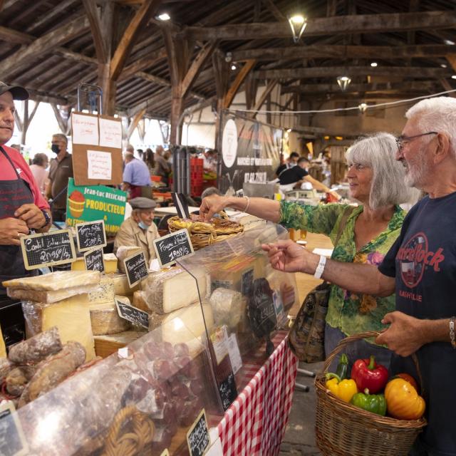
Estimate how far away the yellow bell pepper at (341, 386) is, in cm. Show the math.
Endpoints: (325, 382), (358, 392)
True size ≈ 11.5 cm
Size in the image = √((358 − 325)² + (392 − 382)²) = 34 px
Focal length ≈ 440 px
Depth = focal length × true size ÷ size in the image = 440 × 11.5 ÷ 34 = 148.8 cm
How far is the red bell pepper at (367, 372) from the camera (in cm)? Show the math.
Endpoints: (350, 375), (388, 375)
True size ≈ 13.0 cm
Size in the image = 388 − 350 = 38 px
Depth = focal length × true size ÷ size in the image = 440 × 13.0 ÷ 38 = 150.5 cm
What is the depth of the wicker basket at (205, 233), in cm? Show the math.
Endpoints: (168, 230), (244, 230)
True size ≈ 35.4 cm
Size in the image = 244 − 168 = 76 px
Depth = focal length × true size ÷ size in the image = 440 × 35.4 ÷ 76 = 204.9 cm
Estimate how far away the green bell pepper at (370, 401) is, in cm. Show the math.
Endpoints: (350, 399), (386, 411)
True size ≈ 12.2 cm
Size in the image = √((386 − 350)² + (411 − 399)²) = 38 px
Depth = focal length × true size ÷ size in the image = 440 × 12.2 ÷ 38 = 141.3 cm
